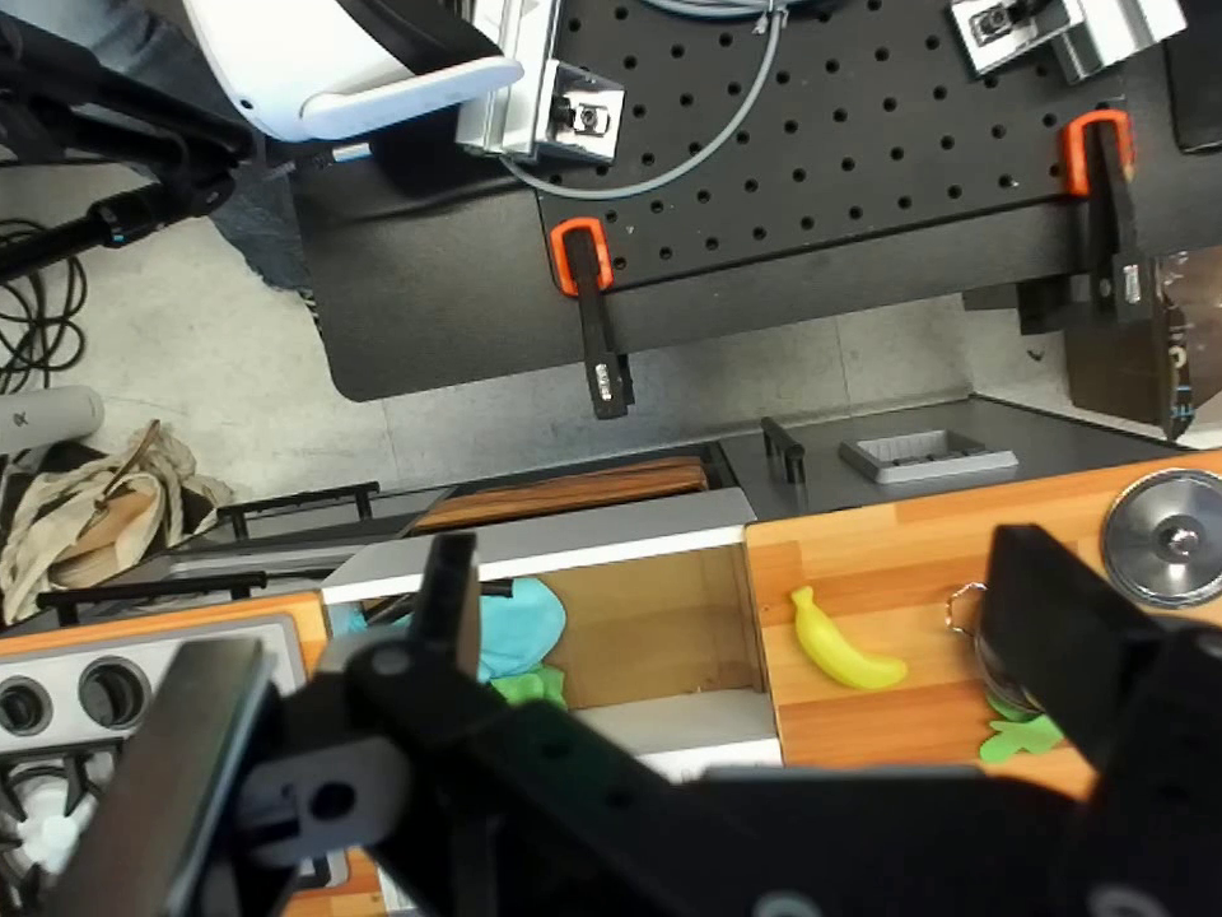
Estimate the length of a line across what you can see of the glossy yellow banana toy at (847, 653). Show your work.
Actual size ~ 8.2 cm
Edges: (795, 612), (889, 687)
Size in the image = sqrt((889 - 795)**2 + (687 - 612)**2) = 120 px
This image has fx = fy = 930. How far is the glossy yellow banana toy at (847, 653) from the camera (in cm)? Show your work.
Distance from the camera = focal length * actual size / size in the image = 930 * 8.2 / 120 = 63.5 cm
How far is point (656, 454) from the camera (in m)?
1.278
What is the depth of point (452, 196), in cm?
55.0
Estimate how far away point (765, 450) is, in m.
1.091
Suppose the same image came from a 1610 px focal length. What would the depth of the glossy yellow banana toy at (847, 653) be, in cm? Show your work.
Distance from the camera = focal length * actual size / size in the image = 1610 * 8.2 / 120 = 110.0 cm
